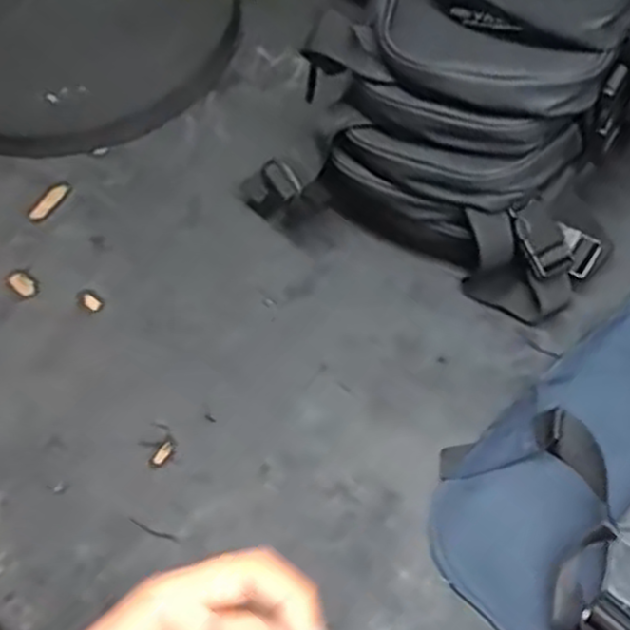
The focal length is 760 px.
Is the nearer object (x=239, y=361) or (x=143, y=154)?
(x=239, y=361)

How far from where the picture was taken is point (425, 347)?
533 millimetres

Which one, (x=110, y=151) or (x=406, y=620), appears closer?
(x=406, y=620)

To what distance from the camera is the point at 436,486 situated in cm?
46.0

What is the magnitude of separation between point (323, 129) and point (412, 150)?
0.210 feet

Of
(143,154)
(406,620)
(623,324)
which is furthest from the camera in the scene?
(143,154)

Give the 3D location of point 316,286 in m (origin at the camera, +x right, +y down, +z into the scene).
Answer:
(0.006, -0.018, 0.581)

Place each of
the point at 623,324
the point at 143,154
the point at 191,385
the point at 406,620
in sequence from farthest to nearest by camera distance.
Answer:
the point at 143,154 → the point at 191,385 → the point at 623,324 → the point at 406,620

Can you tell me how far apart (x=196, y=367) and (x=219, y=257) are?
10.1 cm

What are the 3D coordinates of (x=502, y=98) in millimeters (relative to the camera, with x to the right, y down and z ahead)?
(115, -127, 468)

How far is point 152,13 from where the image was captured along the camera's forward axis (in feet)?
2.467

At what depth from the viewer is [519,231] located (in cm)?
50.4

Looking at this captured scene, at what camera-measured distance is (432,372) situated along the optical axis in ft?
1.710

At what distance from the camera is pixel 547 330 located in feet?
1.686

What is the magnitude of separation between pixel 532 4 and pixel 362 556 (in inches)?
13.29

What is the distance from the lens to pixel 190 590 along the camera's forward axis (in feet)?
0.912

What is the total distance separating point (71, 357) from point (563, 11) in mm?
394

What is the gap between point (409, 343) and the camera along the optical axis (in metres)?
0.539

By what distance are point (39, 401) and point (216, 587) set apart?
1.052 feet

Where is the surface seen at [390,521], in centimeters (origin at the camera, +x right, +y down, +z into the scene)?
(4.7, 12.8, 45.8)

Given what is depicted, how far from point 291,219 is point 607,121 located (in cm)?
24.6

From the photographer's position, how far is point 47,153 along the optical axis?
2.295 ft
